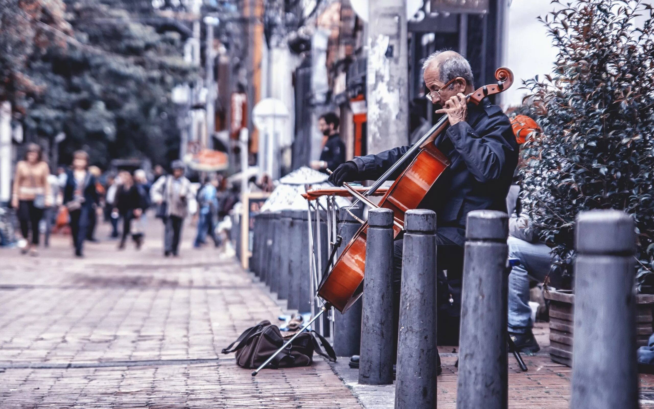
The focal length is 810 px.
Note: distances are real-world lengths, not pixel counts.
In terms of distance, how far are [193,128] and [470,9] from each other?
202 ft

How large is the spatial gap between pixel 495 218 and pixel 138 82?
82.2 feet

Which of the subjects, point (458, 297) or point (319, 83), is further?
point (319, 83)

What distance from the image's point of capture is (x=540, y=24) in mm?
8414

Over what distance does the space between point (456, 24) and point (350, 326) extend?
6.83 meters

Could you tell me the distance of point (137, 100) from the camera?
27125 millimetres

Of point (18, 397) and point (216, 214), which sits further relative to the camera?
point (216, 214)

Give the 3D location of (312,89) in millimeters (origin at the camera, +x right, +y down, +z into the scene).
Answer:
(-352, -2808, 19734)

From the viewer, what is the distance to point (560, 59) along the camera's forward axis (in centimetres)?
519

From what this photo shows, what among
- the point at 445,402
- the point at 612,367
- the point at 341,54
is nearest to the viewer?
the point at 612,367

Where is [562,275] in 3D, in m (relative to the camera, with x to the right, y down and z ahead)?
(1.52, 0.46, 5.21)

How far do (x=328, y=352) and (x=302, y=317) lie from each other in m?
1.05

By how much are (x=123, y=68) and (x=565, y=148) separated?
22.7 metres

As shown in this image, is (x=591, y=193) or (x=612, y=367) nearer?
(x=612, y=367)

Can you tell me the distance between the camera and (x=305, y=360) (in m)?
5.37

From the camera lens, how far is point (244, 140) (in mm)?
21641

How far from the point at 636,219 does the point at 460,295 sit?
1151 millimetres

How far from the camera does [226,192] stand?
838 inches

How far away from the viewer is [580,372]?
2.48 metres

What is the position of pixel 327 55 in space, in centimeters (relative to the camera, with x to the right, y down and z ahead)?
(0, -355, 1928)

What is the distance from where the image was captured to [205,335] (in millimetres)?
6797

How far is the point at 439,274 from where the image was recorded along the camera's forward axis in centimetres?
583

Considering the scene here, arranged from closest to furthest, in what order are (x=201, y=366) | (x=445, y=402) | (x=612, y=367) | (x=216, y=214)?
(x=612, y=367) → (x=445, y=402) → (x=201, y=366) → (x=216, y=214)
